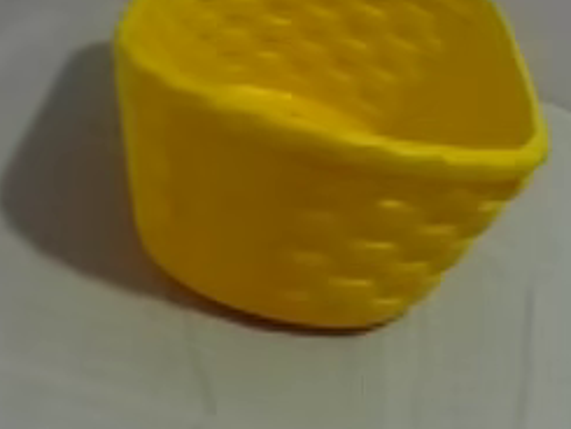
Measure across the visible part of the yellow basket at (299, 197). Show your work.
Real size ≈ 17.3 cm
Opposite edges: (118, 49), (500, 209)
Apparent size = √((500 − 118)² + (209 − 49)²) = 414 px
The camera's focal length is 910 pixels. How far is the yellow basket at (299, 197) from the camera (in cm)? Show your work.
Depth = focal length × real size ÷ apparent size = 910 × 17.3 ÷ 414 = 38.0 cm
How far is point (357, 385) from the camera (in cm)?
41.2
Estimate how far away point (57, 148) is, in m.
0.470
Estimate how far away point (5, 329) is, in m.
0.370
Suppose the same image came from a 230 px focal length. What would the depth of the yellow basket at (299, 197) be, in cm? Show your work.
Depth = focal length × real size ÷ apparent size = 230 × 17.3 ÷ 414 = 9.6 cm
